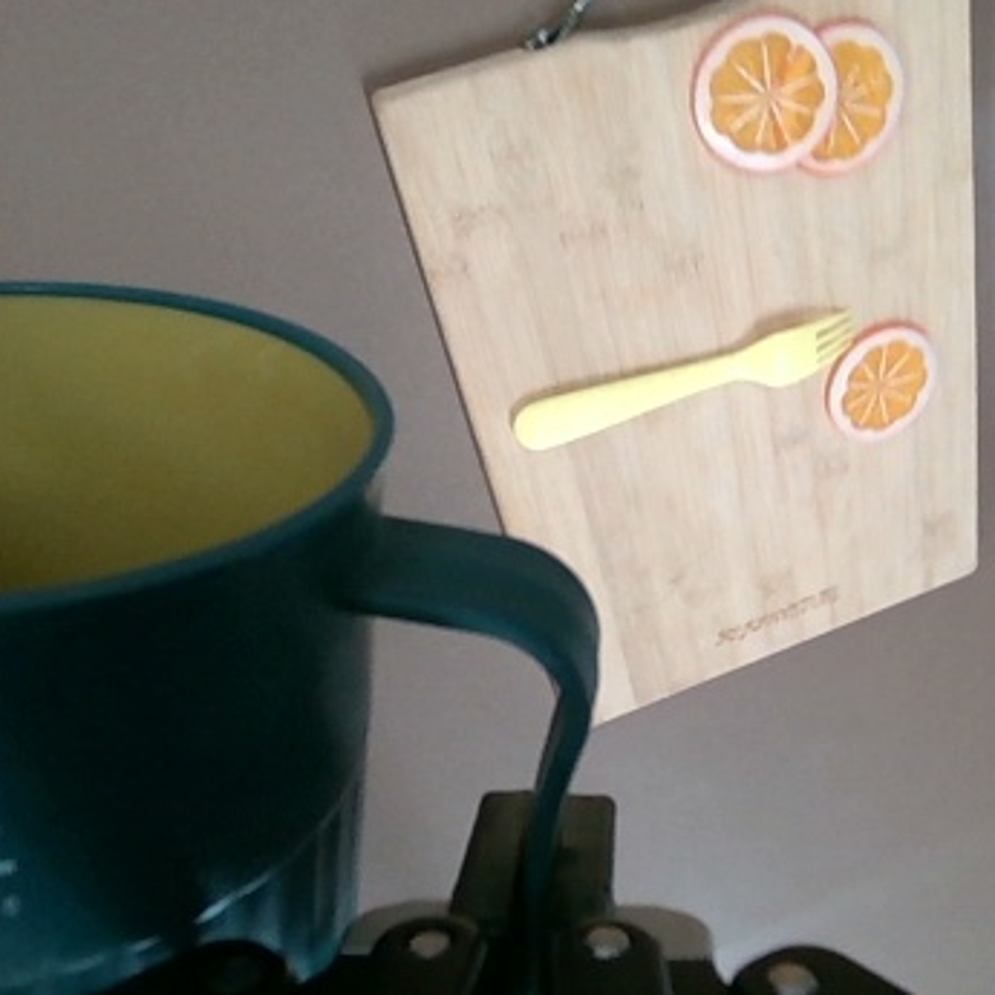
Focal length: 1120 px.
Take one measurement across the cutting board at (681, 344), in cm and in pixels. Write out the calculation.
Real size ≈ 23.9 cm
Edge pixels: (467, 410), (972, 257)
Size in the image = √((972 − 467)² + (410 − 257)²) = 528 px
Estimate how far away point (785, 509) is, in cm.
54.6
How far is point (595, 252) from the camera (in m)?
0.45
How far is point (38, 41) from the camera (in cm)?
36.0
